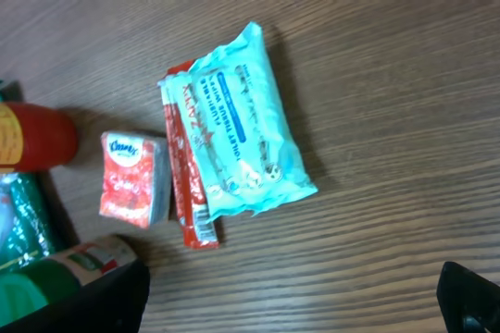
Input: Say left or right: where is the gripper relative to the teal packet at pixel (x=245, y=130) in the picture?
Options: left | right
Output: right
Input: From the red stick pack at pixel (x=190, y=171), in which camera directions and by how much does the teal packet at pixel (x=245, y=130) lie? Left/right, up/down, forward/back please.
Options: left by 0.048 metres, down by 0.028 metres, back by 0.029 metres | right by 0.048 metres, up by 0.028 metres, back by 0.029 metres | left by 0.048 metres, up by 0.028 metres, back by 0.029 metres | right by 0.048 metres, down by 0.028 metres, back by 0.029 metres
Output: right by 0.048 metres, up by 0.028 metres, back by 0.029 metres
